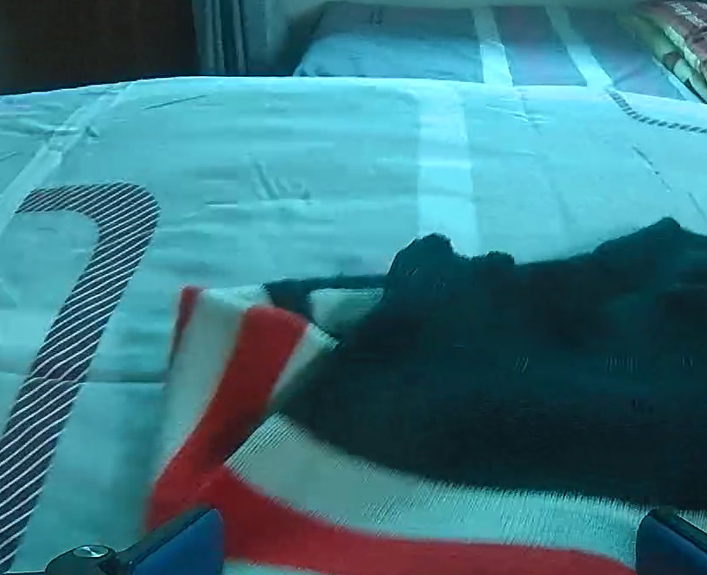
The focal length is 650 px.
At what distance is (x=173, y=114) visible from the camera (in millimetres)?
356

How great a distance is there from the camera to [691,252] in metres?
0.221

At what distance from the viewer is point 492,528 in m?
0.136

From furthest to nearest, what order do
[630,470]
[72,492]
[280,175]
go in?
[280,175] → [72,492] → [630,470]

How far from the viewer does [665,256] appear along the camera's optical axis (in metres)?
0.218

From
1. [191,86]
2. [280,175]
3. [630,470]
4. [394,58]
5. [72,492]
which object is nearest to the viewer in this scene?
[630,470]

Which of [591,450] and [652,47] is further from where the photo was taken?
[652,47]

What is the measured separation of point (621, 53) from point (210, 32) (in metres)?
1.038

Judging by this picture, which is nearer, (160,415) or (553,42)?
(160,415)

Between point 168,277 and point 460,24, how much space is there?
142.6 cm

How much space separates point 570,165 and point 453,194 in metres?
0.067

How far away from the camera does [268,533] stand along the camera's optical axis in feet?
0.458

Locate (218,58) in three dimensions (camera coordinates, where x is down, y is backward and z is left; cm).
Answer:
(-62.2, -164.4, 37.5)

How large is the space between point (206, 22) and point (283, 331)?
5.372ft

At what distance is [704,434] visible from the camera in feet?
0.485

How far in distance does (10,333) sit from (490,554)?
193mm

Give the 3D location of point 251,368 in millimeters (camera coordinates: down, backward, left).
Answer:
(22, -177, 28)

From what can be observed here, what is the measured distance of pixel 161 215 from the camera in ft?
0.904

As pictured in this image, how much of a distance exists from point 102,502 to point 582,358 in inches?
5.82

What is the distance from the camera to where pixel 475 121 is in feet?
1.090

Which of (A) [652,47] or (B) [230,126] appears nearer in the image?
(B) [230,126]

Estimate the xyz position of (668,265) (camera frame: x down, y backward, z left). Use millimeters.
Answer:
(-10, -215, -114)

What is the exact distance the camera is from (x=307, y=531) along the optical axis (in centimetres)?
14.0
